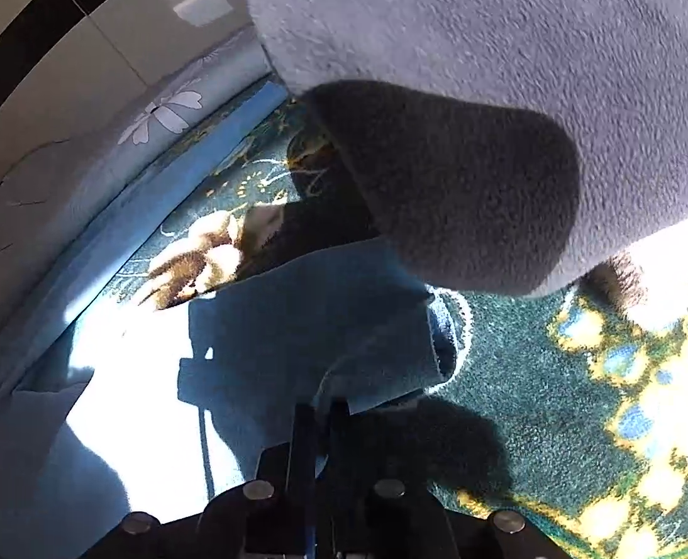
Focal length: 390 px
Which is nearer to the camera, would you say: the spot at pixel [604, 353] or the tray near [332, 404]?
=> tray not visible
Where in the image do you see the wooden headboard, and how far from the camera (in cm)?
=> not found
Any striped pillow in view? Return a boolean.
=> false
